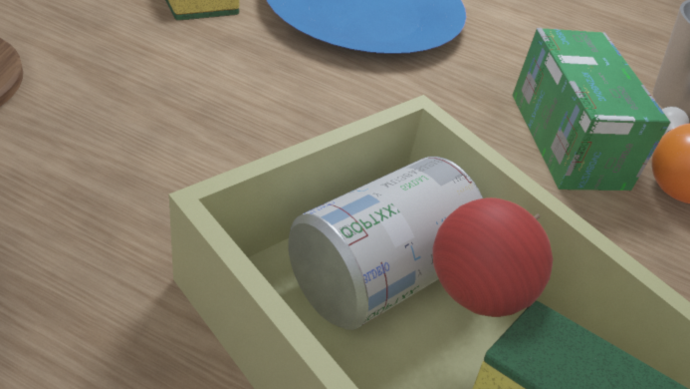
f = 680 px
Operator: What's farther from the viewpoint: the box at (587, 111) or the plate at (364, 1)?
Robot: the plate
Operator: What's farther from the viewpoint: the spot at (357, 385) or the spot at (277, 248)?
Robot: the spot at (277, 248)
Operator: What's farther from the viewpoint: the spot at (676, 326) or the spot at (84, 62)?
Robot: the spot at (84, 62)
